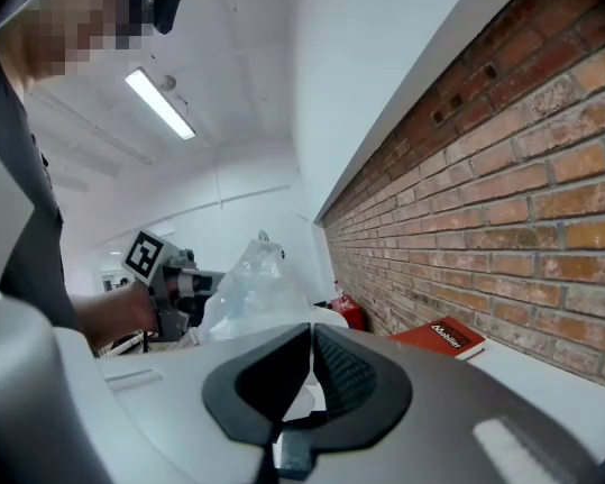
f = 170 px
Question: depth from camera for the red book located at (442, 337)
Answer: 326 mm.

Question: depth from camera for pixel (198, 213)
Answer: 2740 mm.

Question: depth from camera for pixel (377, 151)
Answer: 676 mm.

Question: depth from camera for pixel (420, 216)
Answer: 516 mm.

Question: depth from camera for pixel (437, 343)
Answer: 318 mm.

